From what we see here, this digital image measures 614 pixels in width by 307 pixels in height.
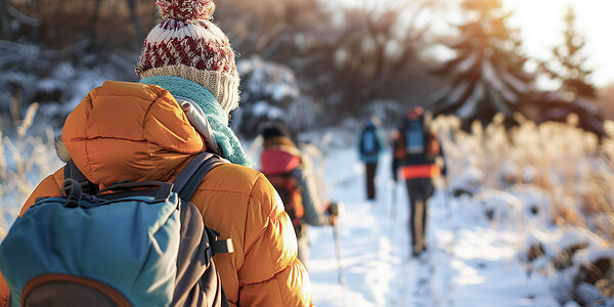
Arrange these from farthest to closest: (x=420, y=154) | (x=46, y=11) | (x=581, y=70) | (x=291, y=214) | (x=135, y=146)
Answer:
(x=581, y=70) → (x=46, y=11) → (x=420, y=154) → (x=291, y=214) → (x=135, y=146)

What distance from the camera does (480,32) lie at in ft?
53.7

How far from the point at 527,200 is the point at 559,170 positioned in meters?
0.97

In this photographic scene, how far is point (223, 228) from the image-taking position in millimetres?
985

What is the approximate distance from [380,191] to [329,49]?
14940 millimetres

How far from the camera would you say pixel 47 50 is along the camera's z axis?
33.8 feet

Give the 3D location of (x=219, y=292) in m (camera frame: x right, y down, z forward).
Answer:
(-0.23, 0.36, 0.95)

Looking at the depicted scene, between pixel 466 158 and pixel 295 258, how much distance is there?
9.01 m

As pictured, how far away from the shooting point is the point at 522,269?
4344 millimetres

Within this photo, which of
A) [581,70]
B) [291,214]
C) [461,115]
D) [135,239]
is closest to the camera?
[135,239]

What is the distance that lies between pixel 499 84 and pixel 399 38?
1047 centimetres

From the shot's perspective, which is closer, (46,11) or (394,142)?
(394,142)

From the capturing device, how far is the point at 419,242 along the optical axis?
17.1 feet

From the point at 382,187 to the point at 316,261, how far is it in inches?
245

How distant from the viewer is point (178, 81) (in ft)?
4.22

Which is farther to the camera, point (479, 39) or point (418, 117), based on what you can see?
point (479, 39)

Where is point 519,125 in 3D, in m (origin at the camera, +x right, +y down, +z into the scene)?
(9.31, -1.23, 15.90)

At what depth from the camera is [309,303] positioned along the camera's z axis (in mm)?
1205

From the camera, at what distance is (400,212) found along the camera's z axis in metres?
7.75

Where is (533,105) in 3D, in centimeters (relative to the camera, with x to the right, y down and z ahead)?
(1103, -232, 1764)

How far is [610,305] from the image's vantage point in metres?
2.99

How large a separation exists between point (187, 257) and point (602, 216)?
5.62 m

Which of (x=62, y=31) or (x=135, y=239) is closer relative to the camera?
(x=135, y=239)
